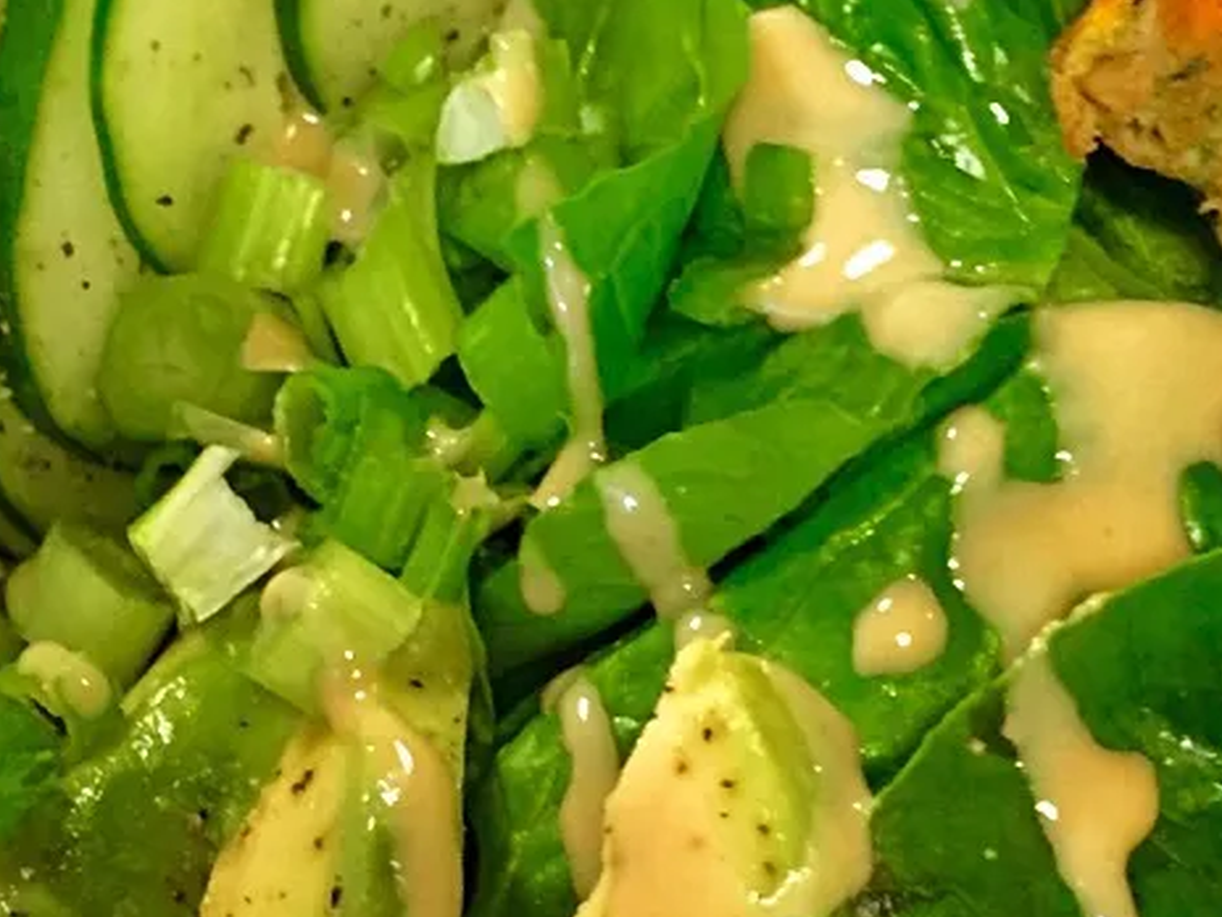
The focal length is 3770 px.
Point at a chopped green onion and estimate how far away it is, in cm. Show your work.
Position in the image: (396, 285)
Endpoints: (385, 372), (412, 159)
Apparent size = sqrt((412 - 385)^2 + (372 - 159)^2) = 215 px
True size ≈ 1.4 cm
Depth = focal length * true size / apparent size = 3770 * 1.4 / 215 = 24.5 cm
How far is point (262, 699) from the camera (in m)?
0.244
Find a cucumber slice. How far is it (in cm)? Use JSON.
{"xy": [48, 88], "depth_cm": 24.0}
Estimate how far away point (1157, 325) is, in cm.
25.1
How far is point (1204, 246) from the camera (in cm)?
25.7
